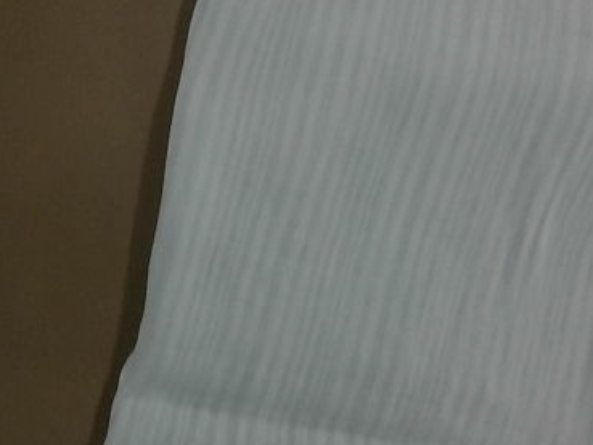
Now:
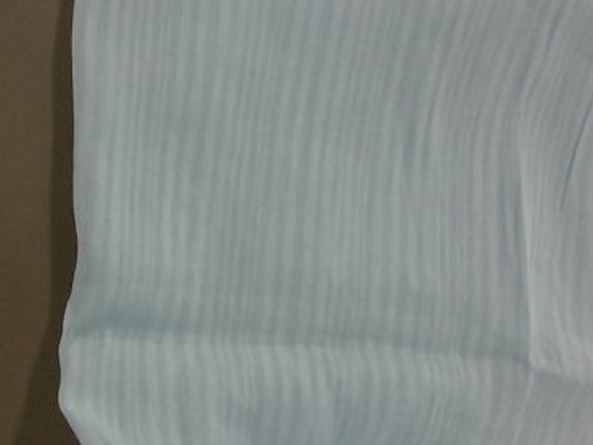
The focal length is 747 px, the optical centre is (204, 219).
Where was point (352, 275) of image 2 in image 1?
[425, 376]
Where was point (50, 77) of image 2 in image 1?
[143, 126]
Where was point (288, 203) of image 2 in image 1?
[369, 290]
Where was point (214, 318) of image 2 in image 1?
[275, 401]
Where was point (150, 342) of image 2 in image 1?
[204, 411]
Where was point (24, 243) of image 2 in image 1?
[91, 294]
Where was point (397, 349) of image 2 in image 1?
out of view
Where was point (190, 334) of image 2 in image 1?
[248, 409]
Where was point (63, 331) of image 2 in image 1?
[118, 386]
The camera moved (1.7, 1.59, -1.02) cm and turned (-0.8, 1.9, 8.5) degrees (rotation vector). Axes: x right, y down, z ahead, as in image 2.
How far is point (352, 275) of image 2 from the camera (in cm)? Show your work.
Same point in image 1: (425, 376)
Lens distortion: small
With the camera's turn undone = (425, 376) rotated by (0.8, -1.9, -8.5) degrees = (418, 332)
Shift in x = 418 − 352 = 66 px
Pixels from centre = 418 − 204 = 214 px
Depth = (focal length × move right − pixels from centre × move ahead) / shift = (747 × 1.7 − 214 × (-1.02)) / 66 = (1269.9 − (-218.28)) / 66 = 1488.18 / 66 = 22.5 cm
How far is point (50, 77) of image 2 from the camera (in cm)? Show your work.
Same point in image 1: (143, 126)
Lens distortion: small
With the camera's turn undone = (143, 126) rotated by (0.8, -1.9, -8.5) degrees = (104, 127)
Shift in x = 104 − 50 = 54 px
Pixels from centre = 104 − 204 = -100 px
Depth = (focal length × move right − pixels from centre × move ahead) / shift = (747 × 1.7 − (-100) × (-1.02)) / 54 = (1269.9 − 102) / 54 = 1167.9 / 54 = 21.6 cm
